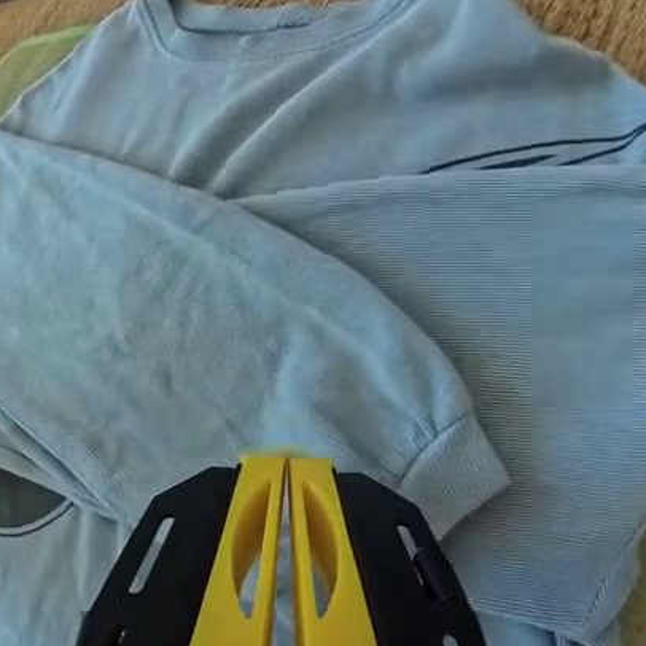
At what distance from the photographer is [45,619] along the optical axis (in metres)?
0.261

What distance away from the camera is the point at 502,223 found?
0.219 m

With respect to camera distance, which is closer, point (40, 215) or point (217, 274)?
point (217, 274)

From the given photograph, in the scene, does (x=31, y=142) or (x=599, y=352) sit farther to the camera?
(x=31, y=142)

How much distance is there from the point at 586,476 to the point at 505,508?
1.66 inches

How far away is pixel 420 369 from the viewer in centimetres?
20.8

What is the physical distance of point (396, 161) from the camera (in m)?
0.245

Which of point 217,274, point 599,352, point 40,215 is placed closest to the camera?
point 599,352

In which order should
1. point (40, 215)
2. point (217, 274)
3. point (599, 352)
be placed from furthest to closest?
1. point (40, 215)
2. point (217, 274)
3. point (599, 352)

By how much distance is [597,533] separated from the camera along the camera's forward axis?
0.170 metres

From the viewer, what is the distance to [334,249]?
241 millimetres

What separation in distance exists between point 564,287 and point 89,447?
0.286 meters

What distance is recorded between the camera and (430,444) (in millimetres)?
195

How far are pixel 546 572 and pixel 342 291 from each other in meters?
0.170

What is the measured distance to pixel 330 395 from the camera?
220 millimetres

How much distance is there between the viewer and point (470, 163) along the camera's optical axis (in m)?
0.232

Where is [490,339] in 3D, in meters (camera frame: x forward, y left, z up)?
(0.211, -0.081, -0.005)

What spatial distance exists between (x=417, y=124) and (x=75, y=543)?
361 millimetres

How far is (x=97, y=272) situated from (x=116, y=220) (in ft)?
0.126

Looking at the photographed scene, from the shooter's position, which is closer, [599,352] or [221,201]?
[599,352]

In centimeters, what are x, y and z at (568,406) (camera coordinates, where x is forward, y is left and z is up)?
(19.2, -11.6, -3.2)

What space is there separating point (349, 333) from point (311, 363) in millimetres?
25

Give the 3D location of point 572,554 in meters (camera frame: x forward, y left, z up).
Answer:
(0.172, -0.121, -0.099)
